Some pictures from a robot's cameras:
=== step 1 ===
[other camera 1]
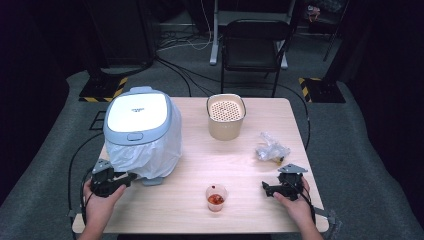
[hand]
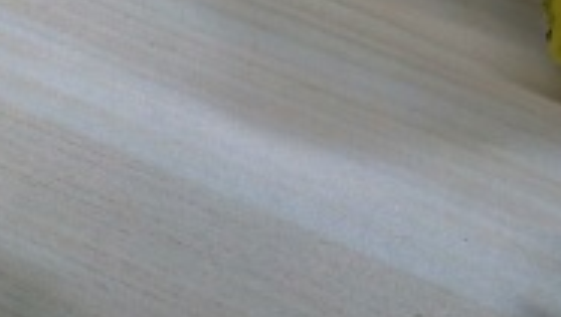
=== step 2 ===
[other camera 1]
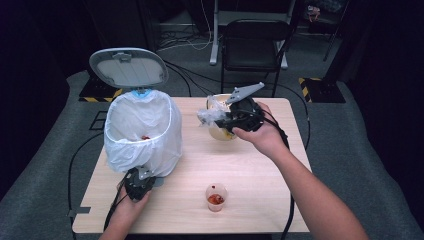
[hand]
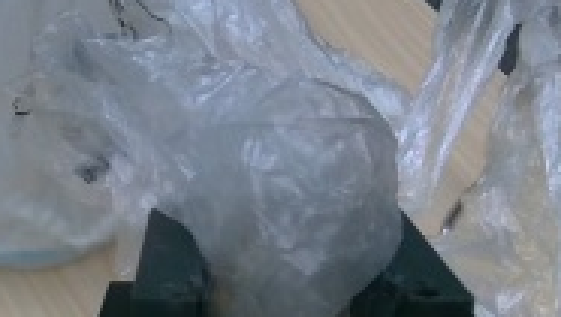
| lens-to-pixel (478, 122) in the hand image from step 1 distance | 12.1 cm |
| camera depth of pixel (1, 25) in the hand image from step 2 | 21.5 cm |
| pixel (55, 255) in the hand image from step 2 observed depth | 35.5 cm |
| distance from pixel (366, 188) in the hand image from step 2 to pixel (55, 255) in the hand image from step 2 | 30.6 cm |
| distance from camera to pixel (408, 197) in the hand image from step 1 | 11.2 cm |
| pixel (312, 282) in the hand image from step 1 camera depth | 10.3 cm |
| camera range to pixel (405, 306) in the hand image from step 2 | 7.5 cm |
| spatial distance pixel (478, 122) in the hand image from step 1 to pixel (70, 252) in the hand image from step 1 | 7.4 cm |
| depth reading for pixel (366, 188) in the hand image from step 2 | 8.6 cm |
